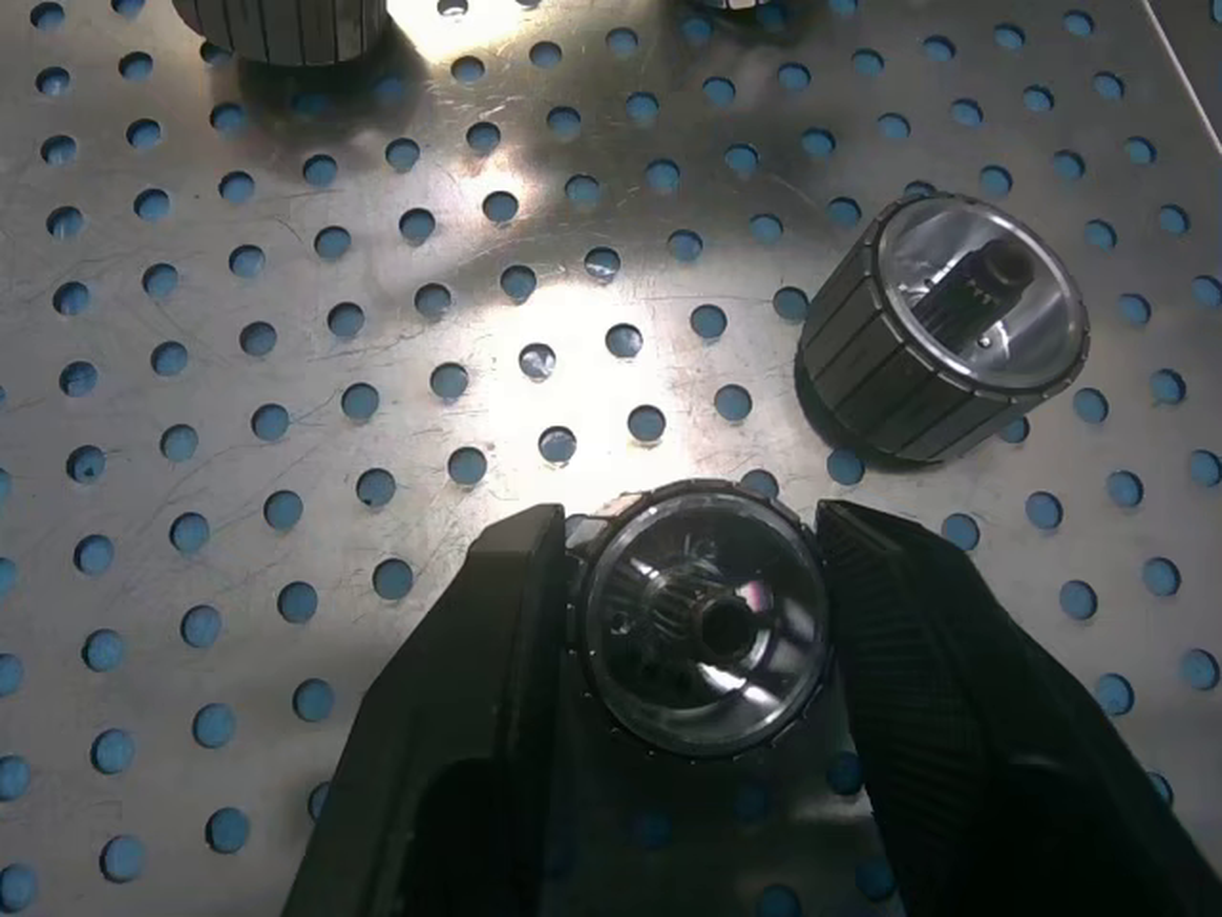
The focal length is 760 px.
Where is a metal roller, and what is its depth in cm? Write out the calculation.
Location: (948, 325)
Opposite edges: (861, 445), (1027, 230)
Apparent span = √((1027 - 861)² + (445 - 230)²) = 272 px
Physical span ≈ 3.9 cm
Distance = focal length × physical span / apparent span = 760 × 3.9 / 272 = 10.9 cm
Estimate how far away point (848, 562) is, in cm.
9.9
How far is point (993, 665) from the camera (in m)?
0.07
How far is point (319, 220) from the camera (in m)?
0.13
